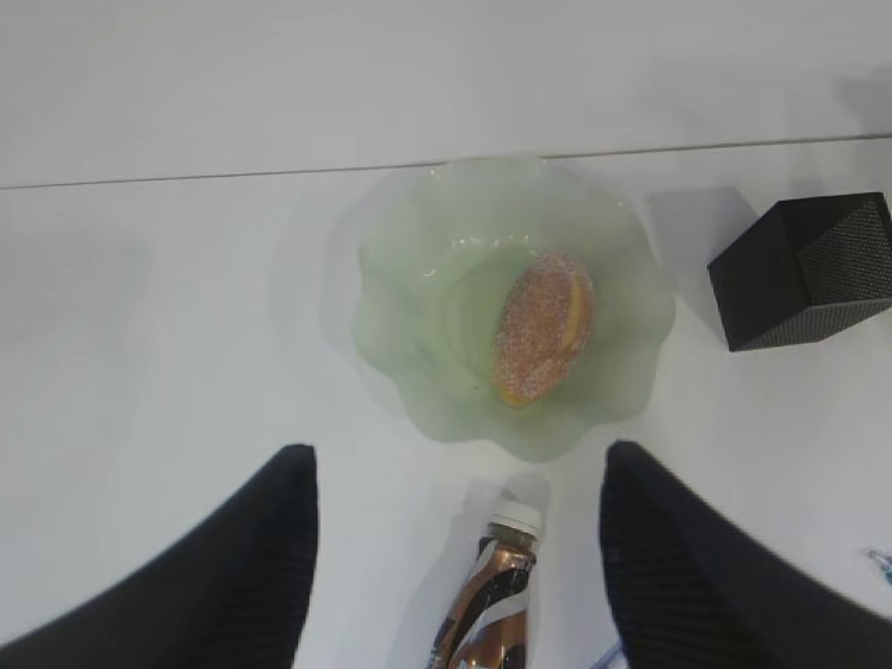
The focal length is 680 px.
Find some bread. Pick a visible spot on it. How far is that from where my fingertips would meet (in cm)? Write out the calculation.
Where the fingertips would meet: pixel (460, 491), depth ~ 12.0 cm
Bread: pixel (544, 333), depth ~ 44.9 cm
Ahead = object depth - fingertip depth = 44.9 - 12.0 = 32.9 cm
Right of the fingertips ~ 6.1 cm
Down from the fingertips ~ -1.7 cm
Total distance = sqrt(ahead**2 + right**2 + down**2) = sqrt(32.9**2 + 6.1**2 + (-1.7)**2) = 33.5 cm
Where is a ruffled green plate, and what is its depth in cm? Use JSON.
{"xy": [443, 254], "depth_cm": 51.8}
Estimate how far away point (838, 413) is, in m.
0.51
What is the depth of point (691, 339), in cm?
52.1
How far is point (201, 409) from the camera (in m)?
0.48
